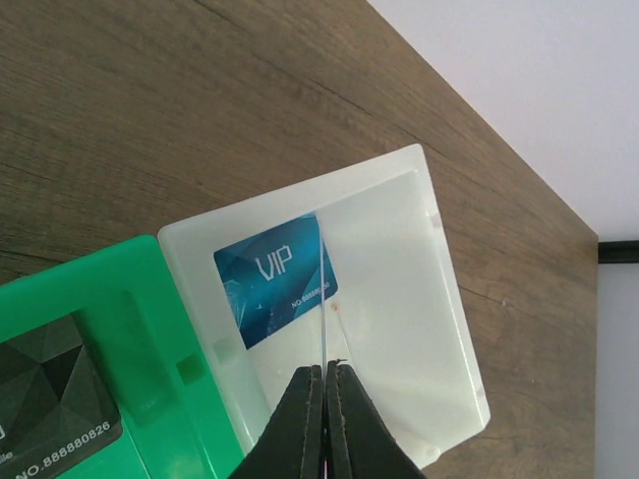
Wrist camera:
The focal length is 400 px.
### distance from camera to pixel (626, 178) in cm? Reply in plain English.
In this image, the depth of pixel (626, 178) is roughly 44.1 cm.

### i need the depth for pixel (135, 155)
Give it in cm. Reply in plain English.
Along the camera's viewing axis, pixel (135, 155) is 17.0 cm out.

### For this image, is pixel (385, 159) less than 30 cm away from the camera?
Yes

